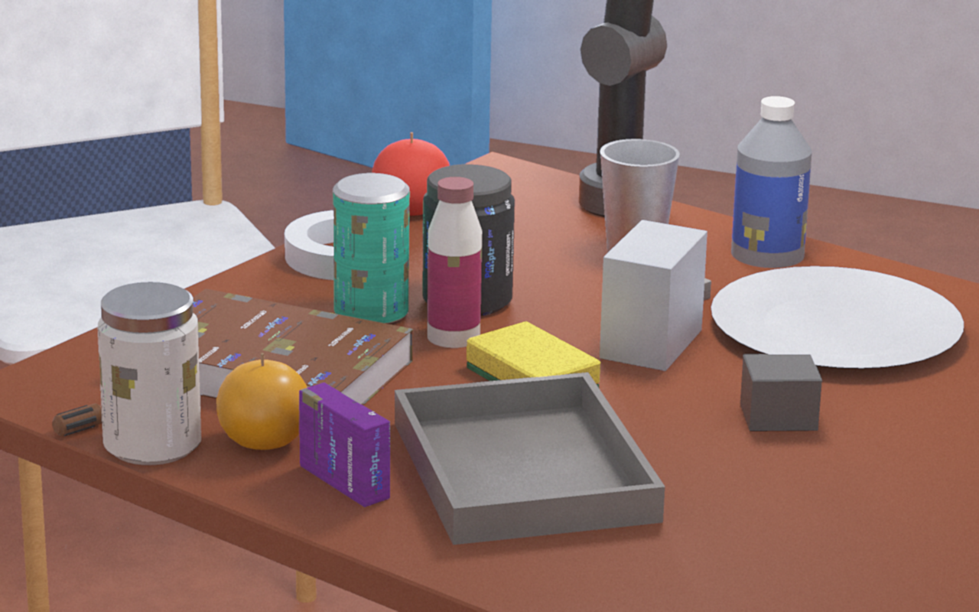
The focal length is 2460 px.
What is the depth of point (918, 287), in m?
2.22
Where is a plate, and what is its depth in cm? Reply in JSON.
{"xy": [837, 316], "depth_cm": 217.9}
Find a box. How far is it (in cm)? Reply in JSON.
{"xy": [345, 444], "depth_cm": 184.3}
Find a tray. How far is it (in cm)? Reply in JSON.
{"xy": [526, 458], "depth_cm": 191.6}
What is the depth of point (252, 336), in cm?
205.3
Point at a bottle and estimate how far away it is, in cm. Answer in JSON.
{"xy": [454, 266], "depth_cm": 208.2}
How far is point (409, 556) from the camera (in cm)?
177.7
